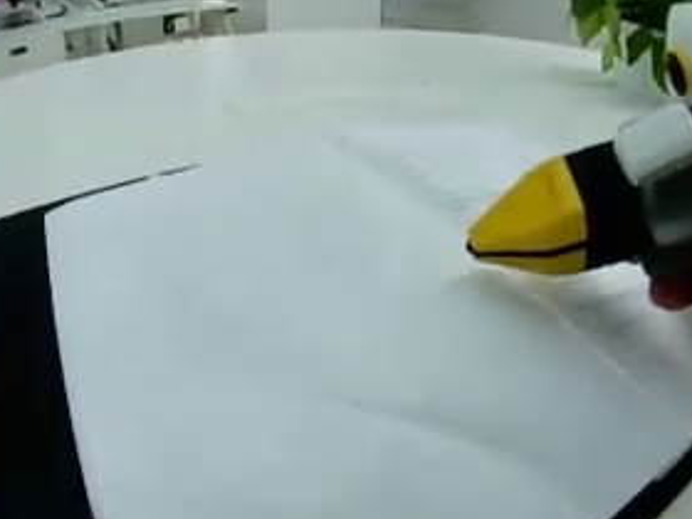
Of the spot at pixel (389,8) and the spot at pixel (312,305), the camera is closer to the spot at pixel (312,305).
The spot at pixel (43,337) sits 188 millimeters from the camera.
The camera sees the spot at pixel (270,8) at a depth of 2586 millimeters.
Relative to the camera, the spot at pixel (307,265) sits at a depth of 232 millimeters.
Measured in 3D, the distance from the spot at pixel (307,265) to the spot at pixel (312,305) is 29 millimeters.
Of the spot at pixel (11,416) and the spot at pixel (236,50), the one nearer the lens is the spot at pixel (11,416).
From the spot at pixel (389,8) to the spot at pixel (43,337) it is 3839 millimeters.
